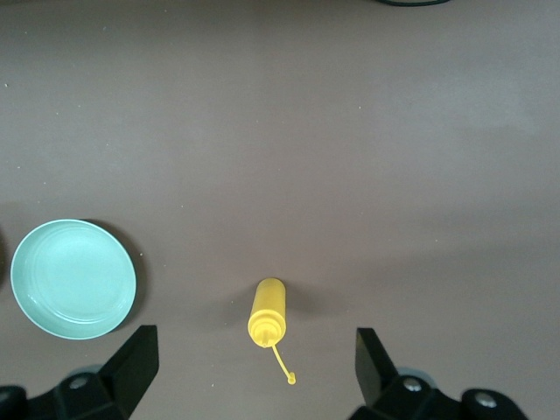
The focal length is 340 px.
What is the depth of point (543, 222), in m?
0.542
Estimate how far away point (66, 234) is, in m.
0.541
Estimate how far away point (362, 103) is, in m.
0.519
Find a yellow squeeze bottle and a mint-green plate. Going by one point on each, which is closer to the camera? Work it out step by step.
Yellow squeeze bottle: pixel (267, 319), depth ≈ 41.4 cm
Mint-green plate: pixel (73, 271), depth ≈ 55.2 cm
Depths: 41.4 < 55.2
Closer to the camera: yellow squeeze bottle
